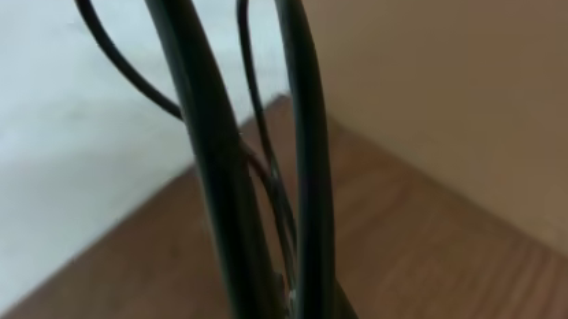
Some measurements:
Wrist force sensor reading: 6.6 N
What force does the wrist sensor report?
6.6 N

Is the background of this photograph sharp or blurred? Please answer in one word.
Blurred

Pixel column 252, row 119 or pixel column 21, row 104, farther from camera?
Pixel column 252, row 119.

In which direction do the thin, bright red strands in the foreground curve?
The thin strands in the foreground are dark, not bright red.

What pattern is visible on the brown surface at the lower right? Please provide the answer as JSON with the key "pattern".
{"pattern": "wood grain"}

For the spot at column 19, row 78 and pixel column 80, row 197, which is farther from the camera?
Pixel column 80, row 197.

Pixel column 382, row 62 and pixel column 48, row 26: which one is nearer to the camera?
Pixel column 48, row 26.

